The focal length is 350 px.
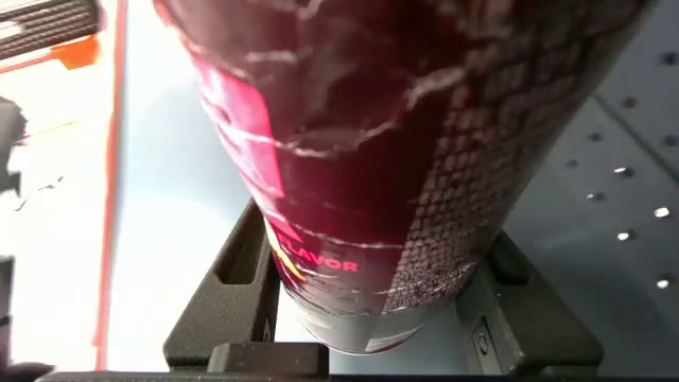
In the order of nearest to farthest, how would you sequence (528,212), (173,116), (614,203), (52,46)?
(614,203) < (528,212) < (173,116) < (52,46)

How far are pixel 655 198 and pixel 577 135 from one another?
47 mm

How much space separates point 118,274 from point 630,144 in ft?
0.952

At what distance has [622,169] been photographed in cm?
16.0

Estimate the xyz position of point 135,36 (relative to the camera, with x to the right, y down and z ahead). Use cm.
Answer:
(-20.8, -15.5, 35.2)

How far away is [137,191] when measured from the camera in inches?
9.99

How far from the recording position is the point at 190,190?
0.252 metres

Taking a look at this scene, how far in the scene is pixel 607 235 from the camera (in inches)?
6.91

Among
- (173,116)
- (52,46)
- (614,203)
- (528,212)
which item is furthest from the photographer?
(52,46)

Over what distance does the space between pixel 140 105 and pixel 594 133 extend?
0.328m

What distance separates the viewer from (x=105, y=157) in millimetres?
272

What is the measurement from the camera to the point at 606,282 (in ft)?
0.598

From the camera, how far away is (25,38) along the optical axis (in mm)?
529

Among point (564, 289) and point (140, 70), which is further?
point (140, 70)

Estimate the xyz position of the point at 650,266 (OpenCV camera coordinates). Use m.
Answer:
(0.146, 0.037, 0.161)

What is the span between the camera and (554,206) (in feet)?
0.670

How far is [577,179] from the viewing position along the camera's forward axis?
18.6cm

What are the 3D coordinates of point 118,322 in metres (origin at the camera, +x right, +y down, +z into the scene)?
(-0.132, 0.080, 0.206)

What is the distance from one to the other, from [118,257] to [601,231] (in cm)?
28.7

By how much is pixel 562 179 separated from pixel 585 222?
26 millimetres

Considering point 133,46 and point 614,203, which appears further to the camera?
point 133,46

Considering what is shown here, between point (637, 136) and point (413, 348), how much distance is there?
0.479ft
